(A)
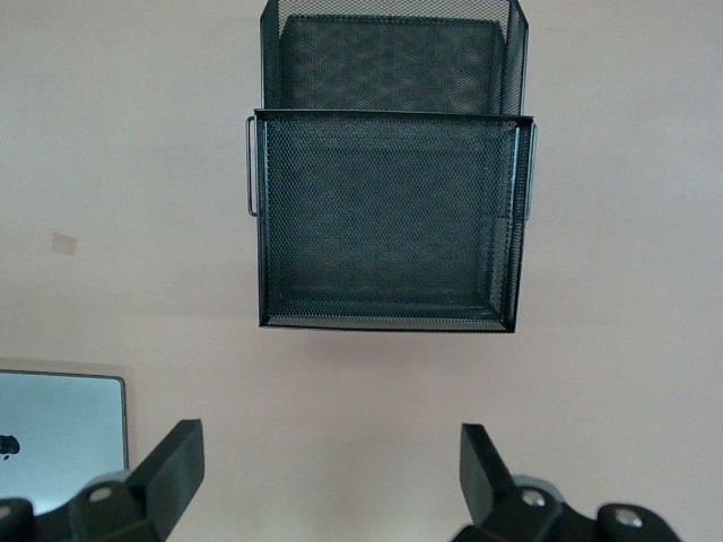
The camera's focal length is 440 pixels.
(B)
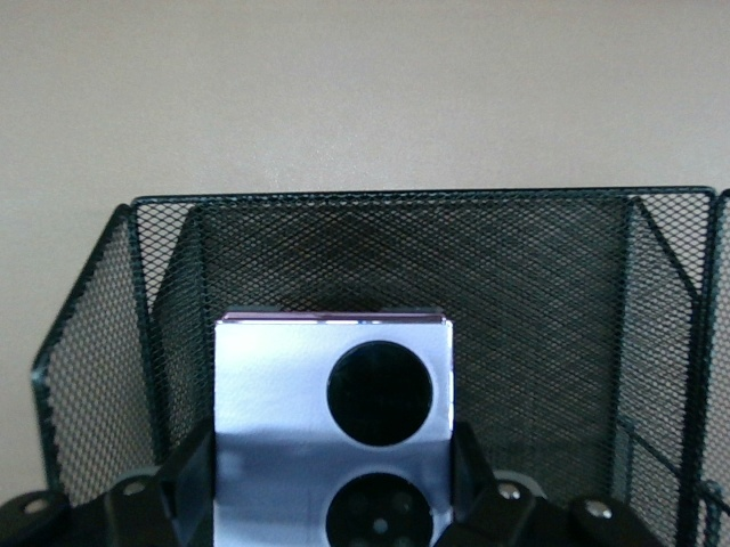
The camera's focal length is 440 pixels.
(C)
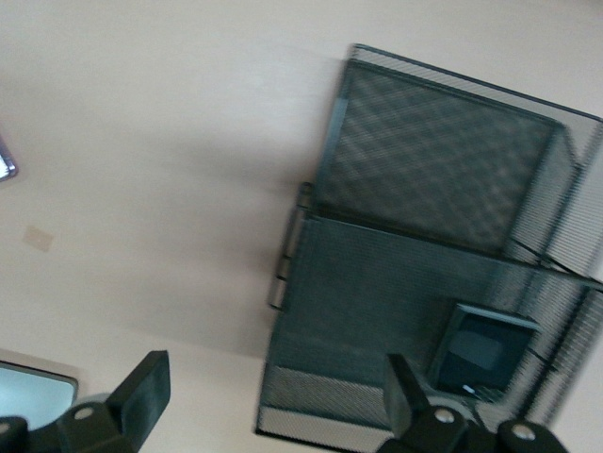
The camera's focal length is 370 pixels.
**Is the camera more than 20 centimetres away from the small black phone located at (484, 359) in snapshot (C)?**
yes

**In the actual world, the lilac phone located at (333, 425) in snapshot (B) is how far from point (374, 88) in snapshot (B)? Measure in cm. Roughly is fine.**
The 3D distance between the lilac phone located at (333, 425) in snapshot (B) and point (374, 88) in snapshot (B) comes to 18 centimetres.

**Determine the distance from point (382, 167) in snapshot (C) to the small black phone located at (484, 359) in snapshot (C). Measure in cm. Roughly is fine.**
From point (382, 167) in snapshot (C) to the small black phone located at (484, 359) in snapshot (C) it is 21 centimetres.

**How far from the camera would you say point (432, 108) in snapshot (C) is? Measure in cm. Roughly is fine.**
The depth of point (432, 108) in snapshot (C) is 39 centimetres.

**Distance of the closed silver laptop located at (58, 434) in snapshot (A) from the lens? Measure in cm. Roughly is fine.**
In camera coordinates, the closed silver laptop located at (58, 434) in snapshot (A) has a depth of 60 centimetres.

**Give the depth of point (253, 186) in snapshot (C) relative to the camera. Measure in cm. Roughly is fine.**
Looking through the camera, point (253, 186) in snapshot (C) is about 41 centimetres away.

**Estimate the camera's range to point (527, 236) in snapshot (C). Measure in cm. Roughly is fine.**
Point (527, 236) in snapshot (C) has a depth from the camera of 40 centimetres.

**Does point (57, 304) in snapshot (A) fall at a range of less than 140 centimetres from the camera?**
yes

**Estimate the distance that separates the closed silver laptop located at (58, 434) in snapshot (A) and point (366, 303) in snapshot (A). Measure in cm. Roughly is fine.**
Measured in 3D, the distance from the closed silver laptop located at (58, 434) in snapshot (A) to point (366, 303) in snapshot (A) is 47 centimetres.

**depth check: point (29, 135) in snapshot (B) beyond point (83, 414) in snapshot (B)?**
yes

